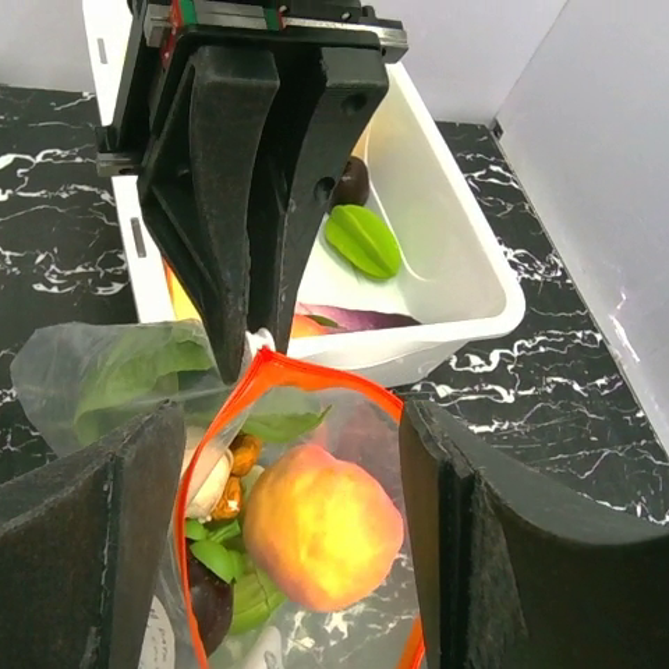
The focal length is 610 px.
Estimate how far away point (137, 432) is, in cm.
12.0
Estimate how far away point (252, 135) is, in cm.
17.1
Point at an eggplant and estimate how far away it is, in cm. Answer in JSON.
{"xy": [211, 591], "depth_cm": 27.5}
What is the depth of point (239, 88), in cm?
15.7
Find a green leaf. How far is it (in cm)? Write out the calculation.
Position in the image: (358, 233)
Endpoints: (349, 260), (383, 219)
Apparent size = √((383 - 349)² + (260 - 219)²) = 53 px
Physical size ≈ 5.9 cm
Depth = focal length · physical size / apparent size = 610 · 5.9 / 53 = 67.9 cm
